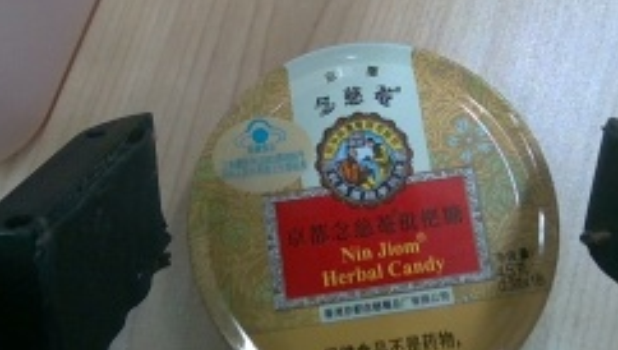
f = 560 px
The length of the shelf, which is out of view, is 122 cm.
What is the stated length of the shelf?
The stated length of the shelf is 122 cm.

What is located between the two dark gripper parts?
A round candy tin is located between them.

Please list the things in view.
Candy tin, dark gripper jaws, pinkish object, wood-grain surface

In terms of distance from the camera, does the spot at pixel x=39, y=192 exceed the round gold tin @ x=374, y=231?
No.

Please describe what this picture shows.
The picture shows a round, gold-coloured tin of Nin Jiom Herbal Candy on a pale wood-grain surface, with dark gripper parts at the left and right edges and a pinkish object in the upper left corner.

Is the spot at pixel x=330, y=180 in front of the spot at pixel x=540, y=57, as seen from the camera?
Yes.

